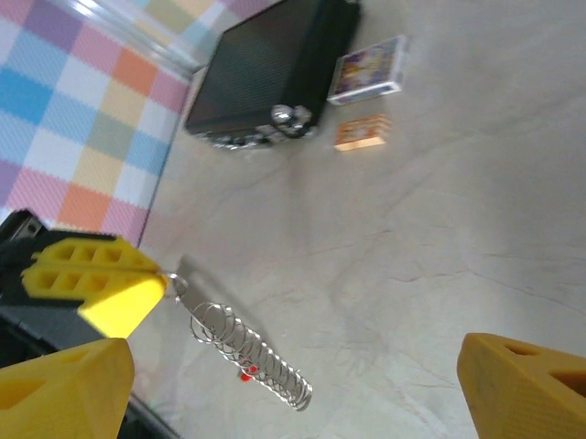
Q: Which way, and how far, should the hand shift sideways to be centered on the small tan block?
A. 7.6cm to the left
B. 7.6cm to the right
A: B.
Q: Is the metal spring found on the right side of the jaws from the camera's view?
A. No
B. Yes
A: A.
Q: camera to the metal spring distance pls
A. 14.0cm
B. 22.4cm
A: B.
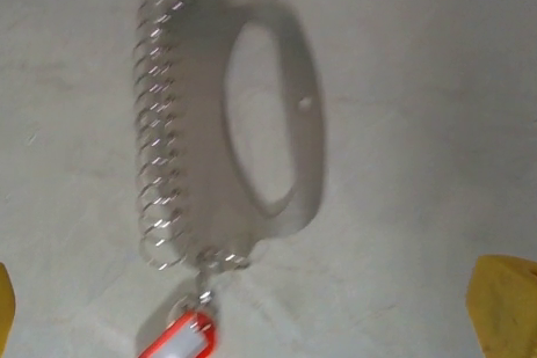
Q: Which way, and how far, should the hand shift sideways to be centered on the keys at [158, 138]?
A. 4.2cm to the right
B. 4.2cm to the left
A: B.
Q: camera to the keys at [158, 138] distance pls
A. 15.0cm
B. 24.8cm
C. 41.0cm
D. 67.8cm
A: B.
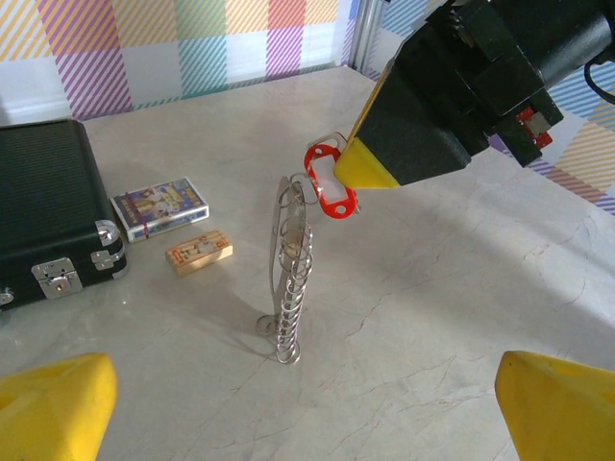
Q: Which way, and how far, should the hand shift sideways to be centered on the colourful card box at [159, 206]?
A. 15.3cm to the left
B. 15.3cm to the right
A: A.
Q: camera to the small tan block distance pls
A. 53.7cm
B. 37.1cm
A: B.
